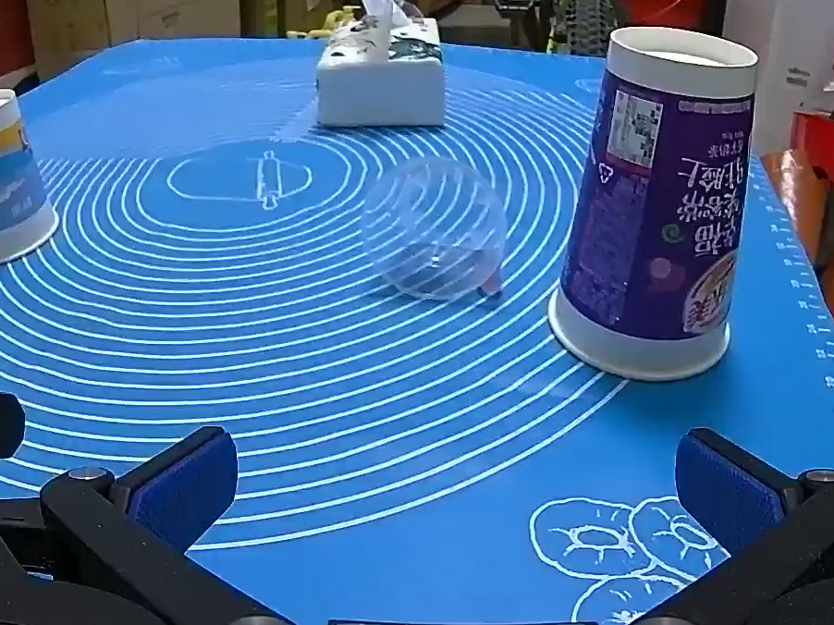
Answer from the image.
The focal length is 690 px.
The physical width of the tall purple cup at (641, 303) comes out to six centimetres.
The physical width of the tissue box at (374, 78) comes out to nine centimetres.
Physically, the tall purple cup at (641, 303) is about thirteen centimetres in length.
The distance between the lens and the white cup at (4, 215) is thirty-one centimetres.
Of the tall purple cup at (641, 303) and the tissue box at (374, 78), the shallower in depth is the tall purple cup.
